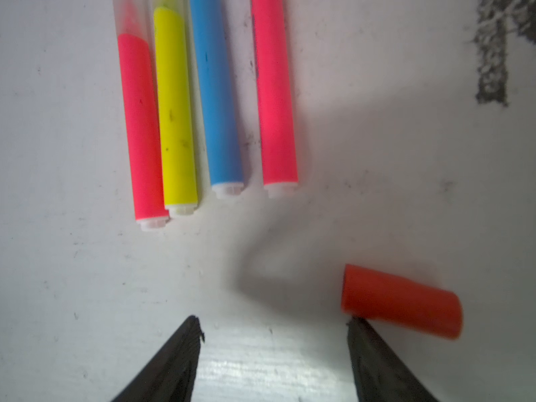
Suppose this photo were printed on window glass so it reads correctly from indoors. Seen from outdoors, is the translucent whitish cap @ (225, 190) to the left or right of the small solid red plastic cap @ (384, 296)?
right
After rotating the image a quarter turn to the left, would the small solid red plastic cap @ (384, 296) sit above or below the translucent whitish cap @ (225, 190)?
above
